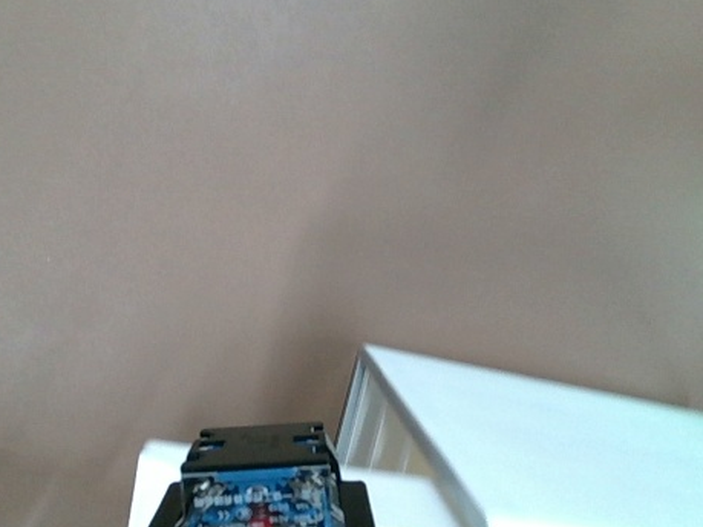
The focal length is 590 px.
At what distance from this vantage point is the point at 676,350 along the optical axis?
0.58 m

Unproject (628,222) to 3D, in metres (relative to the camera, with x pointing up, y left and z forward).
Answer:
(0.036, -0.248, 0.553)

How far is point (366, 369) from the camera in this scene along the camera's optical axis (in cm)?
49.1

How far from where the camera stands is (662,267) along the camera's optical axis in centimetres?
56.7

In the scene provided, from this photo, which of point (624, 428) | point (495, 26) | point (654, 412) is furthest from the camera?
point (654, 412)

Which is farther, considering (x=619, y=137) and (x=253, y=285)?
(x=619, y=137)

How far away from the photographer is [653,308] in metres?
0.57

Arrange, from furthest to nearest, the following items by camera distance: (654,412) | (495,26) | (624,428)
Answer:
1. (654,412)
2. (495,26)
3. (624,428)

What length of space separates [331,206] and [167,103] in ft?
0.51

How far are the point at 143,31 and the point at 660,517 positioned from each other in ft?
1.52

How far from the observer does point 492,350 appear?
0.55m

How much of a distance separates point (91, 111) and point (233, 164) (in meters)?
0.12

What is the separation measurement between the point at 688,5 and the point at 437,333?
346 mm

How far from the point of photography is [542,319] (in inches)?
21.73

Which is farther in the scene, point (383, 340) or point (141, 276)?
point (383, 340)

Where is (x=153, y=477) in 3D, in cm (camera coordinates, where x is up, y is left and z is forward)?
(-10.5, 9.7, 28.0)

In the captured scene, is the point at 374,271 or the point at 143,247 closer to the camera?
the point at 143,247

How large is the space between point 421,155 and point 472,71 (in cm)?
7.9

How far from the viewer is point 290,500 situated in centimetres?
12.8

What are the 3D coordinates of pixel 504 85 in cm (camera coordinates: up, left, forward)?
(14.8, -12.6, 51.0)

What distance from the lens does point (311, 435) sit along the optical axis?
147 mm

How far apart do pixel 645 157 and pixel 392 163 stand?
228 mm

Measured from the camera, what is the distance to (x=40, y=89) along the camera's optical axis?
44.3 centimetres
